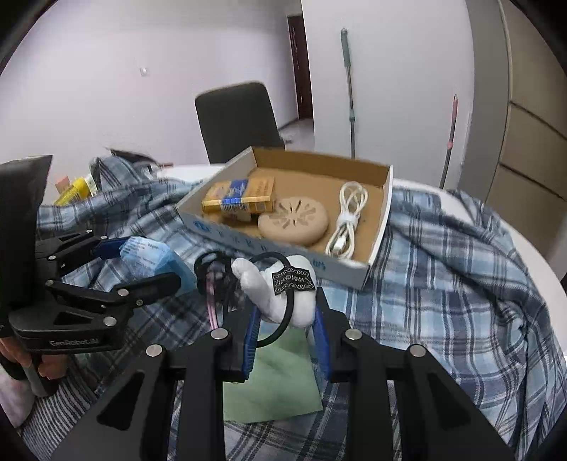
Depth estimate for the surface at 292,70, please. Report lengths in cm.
I'd say 307.4cm.
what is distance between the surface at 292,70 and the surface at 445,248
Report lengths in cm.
Close to 417.2cm.
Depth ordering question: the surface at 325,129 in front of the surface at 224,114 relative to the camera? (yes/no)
No
